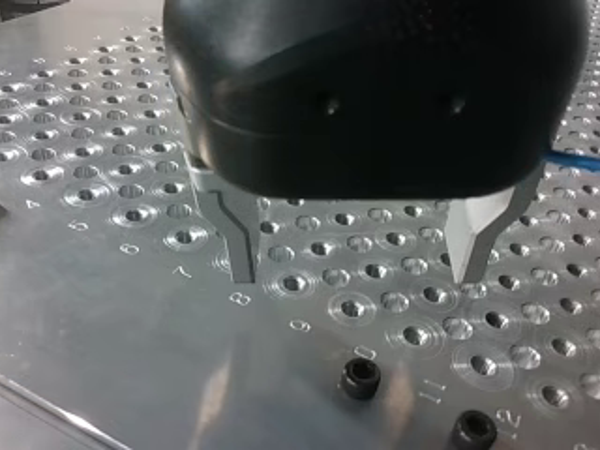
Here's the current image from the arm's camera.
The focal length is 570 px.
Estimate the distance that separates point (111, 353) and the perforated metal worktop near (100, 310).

16 millimeters

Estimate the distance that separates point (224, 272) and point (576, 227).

136 millimeters

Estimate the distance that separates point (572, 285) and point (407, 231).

58 millimeters

